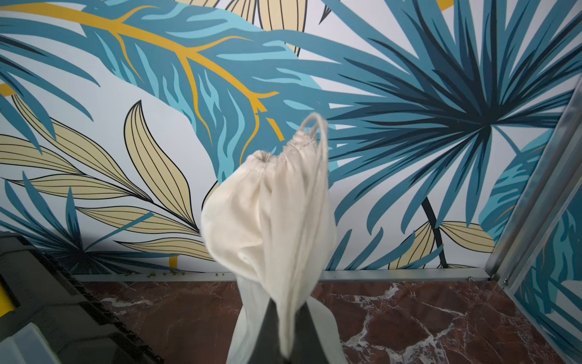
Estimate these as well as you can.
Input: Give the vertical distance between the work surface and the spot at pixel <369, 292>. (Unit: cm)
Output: About 0.0 centimeters
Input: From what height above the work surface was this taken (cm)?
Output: About 36.9 centimeters
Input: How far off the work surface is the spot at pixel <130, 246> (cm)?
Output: About 6.3 centimeters
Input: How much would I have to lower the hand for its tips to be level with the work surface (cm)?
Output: About 27.9 centimeters
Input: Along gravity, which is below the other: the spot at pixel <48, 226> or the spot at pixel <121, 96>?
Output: The spot at pixel <48, 226>
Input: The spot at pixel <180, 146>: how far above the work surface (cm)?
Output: About 26.5 centimeters
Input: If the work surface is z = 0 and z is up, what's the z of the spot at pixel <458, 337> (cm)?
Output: About 0.0 centimeters
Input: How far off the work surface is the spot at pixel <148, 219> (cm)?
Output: About 12.8 centimeters
